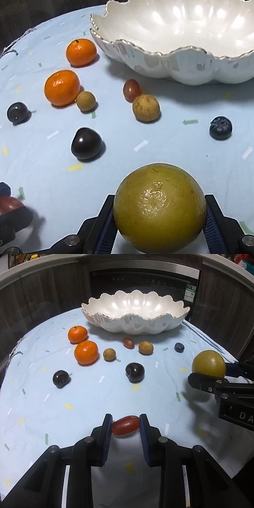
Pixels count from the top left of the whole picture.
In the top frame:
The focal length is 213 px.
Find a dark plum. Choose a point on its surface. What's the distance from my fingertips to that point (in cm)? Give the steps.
Where the fingertips would meet: pixel (160, 201), depth ≈ 12.9 cm
Dark plum: pixel (85, 144), depth ≈ 17.3 cm
Ahead = object depth − fingertip depth = 17.3 − 12.9 = 4.4 cm
Right of the fingertips ≈ -6.3 cm
Down from the fingertips ≈ -3.5 cm
Total distance = √(ahead² + right² + down²) = √(4.4² + (-6.3)² + (-3.5)²) = 8.4 cm
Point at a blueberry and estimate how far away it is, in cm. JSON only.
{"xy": [221, 127], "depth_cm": 18.4}
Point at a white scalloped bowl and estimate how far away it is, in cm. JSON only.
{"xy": [191, 67], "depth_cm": 17.7}
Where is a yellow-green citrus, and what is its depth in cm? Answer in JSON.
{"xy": [159, 208], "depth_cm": 8.6}
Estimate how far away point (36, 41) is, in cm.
35.9
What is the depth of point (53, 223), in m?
0.148
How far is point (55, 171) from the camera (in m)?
0.179
